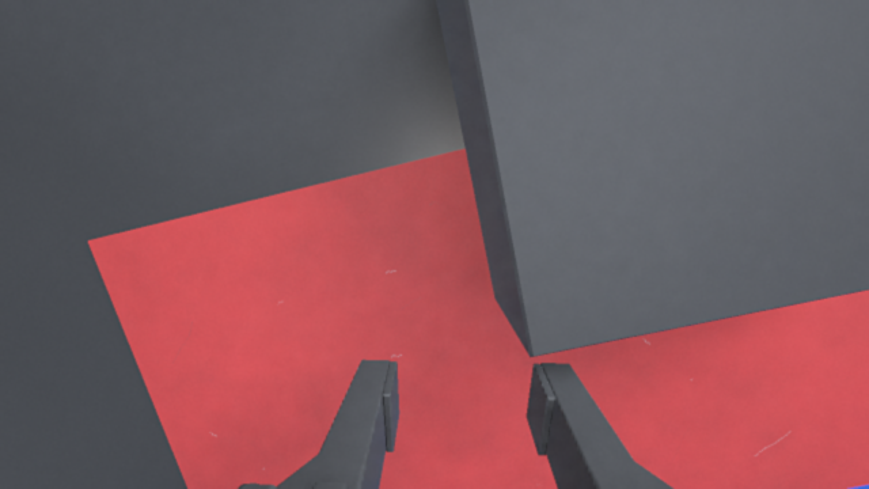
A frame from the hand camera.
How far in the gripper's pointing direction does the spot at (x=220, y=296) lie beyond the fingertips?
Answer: That'd be 3.9 centimeters.
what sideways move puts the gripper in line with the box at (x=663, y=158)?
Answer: I'd say 4.7 centimeters to the right.
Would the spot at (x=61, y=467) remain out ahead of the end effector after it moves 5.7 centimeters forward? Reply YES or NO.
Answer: NO
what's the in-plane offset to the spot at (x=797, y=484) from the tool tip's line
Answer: Just 16.7 centimeters to the right and 8.1 centimeters down.
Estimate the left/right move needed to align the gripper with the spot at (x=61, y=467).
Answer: Around 19.6 centimeters to the left.
